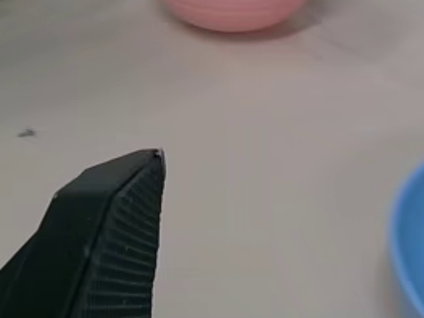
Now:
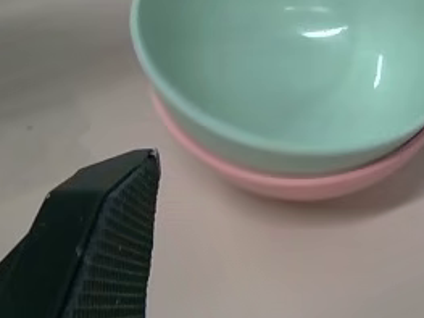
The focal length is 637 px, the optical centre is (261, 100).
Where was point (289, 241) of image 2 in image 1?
hidden
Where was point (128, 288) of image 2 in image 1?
on the gripper
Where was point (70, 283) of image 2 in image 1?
on the gripper
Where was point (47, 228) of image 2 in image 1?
on the gripper
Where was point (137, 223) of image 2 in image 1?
on the gripper
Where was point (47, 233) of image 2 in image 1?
on the gripper
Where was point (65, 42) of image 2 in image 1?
out of view
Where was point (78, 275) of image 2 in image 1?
on the gripper
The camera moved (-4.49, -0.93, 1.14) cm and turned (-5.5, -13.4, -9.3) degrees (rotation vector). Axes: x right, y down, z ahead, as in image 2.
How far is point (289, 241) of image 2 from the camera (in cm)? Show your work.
In image 1: hidden, so can't triangulate
Depth ≈ 25.8 cm
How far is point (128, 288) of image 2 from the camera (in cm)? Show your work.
In image 1: it moves with the camera, so can't triangulate
Depth ≈ 8.2 cm
